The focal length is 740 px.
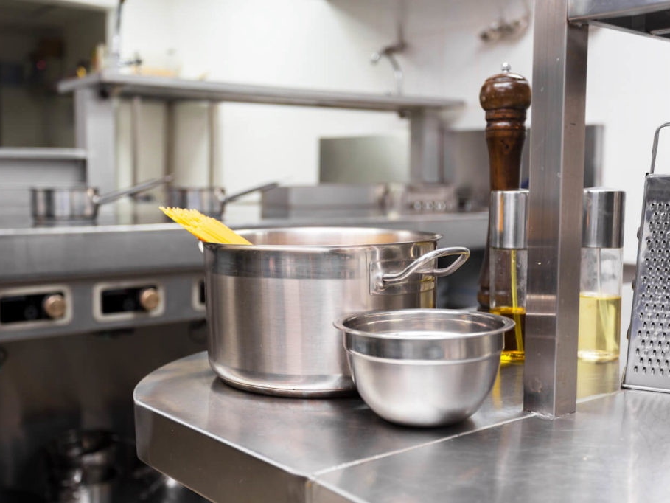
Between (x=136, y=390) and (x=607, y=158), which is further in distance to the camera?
(x=607, y=158)

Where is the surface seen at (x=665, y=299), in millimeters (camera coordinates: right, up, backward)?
(344, -50, -774)

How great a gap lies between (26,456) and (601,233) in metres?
2.07

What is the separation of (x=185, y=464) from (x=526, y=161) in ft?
4.64

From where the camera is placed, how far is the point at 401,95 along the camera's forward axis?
390cm

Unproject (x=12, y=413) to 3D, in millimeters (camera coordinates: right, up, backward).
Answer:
(-988, -495, -2271)

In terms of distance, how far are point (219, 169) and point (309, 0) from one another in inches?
68.0

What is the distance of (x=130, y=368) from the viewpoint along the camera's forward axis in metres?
2.51

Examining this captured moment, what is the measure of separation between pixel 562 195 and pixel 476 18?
137 inches

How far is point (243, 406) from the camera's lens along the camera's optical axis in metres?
0.69

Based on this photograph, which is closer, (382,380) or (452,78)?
(382,380)

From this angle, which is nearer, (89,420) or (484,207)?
(89,420)

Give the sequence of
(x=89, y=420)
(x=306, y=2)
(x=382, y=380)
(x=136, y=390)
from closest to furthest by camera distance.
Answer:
(x=382, y=380) → (x=136, y=390) → (x=89, y=420) → (x=306, y=2)

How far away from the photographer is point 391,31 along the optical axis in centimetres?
447

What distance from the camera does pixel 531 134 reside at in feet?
2.19

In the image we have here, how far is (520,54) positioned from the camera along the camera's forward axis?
11.9ft

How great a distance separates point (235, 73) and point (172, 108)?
732 mm

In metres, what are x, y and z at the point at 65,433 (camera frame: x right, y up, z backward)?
(-0.79, -0.53, -2.18)

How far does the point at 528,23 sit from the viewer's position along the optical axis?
354 centimetres

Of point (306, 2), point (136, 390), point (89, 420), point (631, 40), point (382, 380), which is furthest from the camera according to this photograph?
point (306, 2)

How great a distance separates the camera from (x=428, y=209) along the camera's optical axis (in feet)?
11.2

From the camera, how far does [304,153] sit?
5.43m

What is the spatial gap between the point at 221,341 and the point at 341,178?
4025mm
